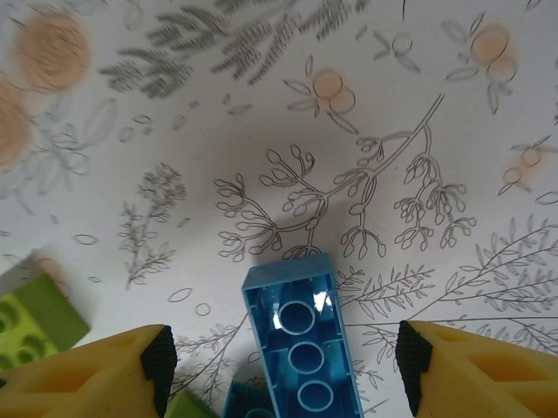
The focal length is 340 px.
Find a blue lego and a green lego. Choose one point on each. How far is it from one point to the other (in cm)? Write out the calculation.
Blue lego: at (291, 300), depth ≈ 11.7 cm
Green lego: at (41, 326), depth ≈ 12.9 cm
Difference across the image ≈ 9.7 cm
Depth difference = 12.9 − 11.7 = 1.2 cm
Straight-line distance = √(difference across the image² + depth difference²) = √(9.7² + 1.2²) = 9.8 cm
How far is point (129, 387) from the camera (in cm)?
6.7
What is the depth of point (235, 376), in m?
0.149
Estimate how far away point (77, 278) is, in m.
0.144
